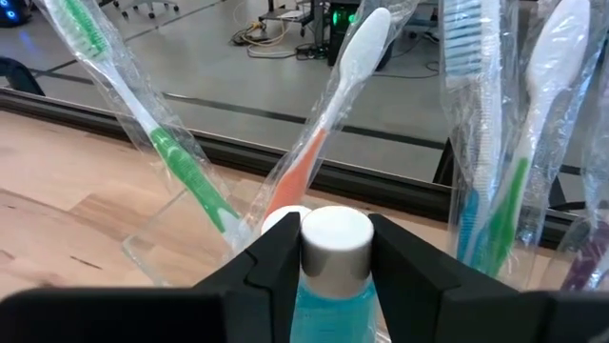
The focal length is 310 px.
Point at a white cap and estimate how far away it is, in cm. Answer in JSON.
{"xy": [337, 232], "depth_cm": 9.0}
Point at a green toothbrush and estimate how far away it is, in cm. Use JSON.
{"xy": [79, 29], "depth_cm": 12.4}
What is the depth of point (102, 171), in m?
0.293
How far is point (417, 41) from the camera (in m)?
3.071
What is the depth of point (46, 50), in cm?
303.4
